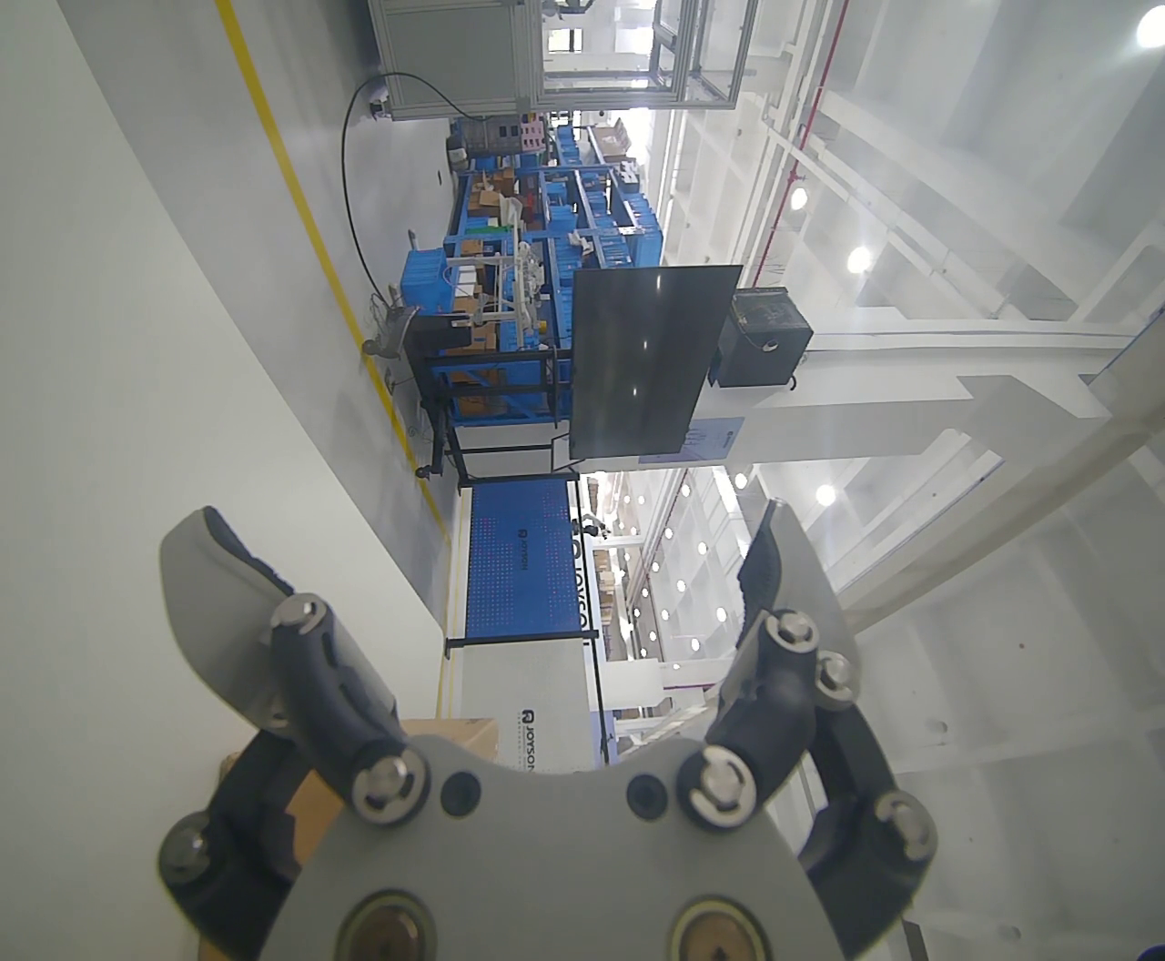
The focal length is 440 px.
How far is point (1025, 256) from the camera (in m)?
3.132
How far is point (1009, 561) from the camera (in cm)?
383.4
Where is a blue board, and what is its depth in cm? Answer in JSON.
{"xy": [520, 589], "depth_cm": 346.1}
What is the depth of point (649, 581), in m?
6.278
